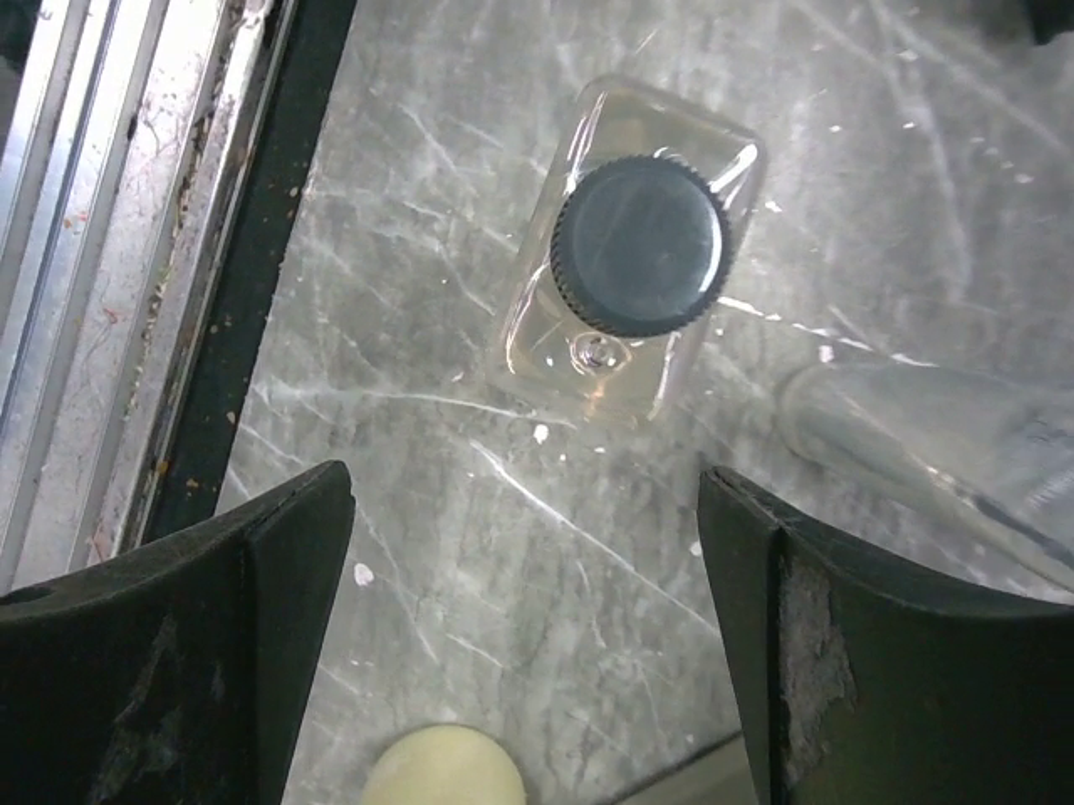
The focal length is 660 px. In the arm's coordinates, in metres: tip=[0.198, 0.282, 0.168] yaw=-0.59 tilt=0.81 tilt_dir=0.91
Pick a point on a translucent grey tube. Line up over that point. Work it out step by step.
Translucent grey tube: at (970, 448)
Spot straight below the gripper: (516, 408)
Gap right in the picture ≈ 0.126 m
Gap up in the picture ≈ 0.000 m
Picture right, in the arm's axes = (cos(yaw), sin(yaw)) = (cos(-0.59), sin(-0.59)) = (0.831, -0.556)
Picture up, in the arm's axes = (-sin(yaw), cos(yaw)) = (0.556, 0.831)
Move = gap right × picture right + gap up × picture up = 0.126 × (0.831, -0.556) + 0.000 × (0.556, 0.831) = (0.105, -0.070) m
Target = tip + move = (0.198, 0.282) + (0.105, -0.070) = (0.303, 0.212) m
Distance to move = √(0.105² + (-0.070)²) = 0.126 m
Already lined up (within 0.02 m)? 0.126 ≥ 0.02, so no
